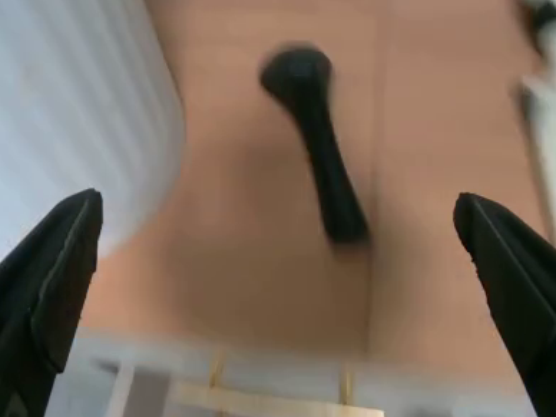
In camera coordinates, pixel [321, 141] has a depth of 0.285 m.
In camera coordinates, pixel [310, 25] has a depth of 0.367 m.
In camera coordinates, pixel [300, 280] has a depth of 0.254 m.
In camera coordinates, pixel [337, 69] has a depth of 0.338 m.
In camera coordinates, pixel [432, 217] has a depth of 0.268 m.
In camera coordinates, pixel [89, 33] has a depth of 0.188 m.
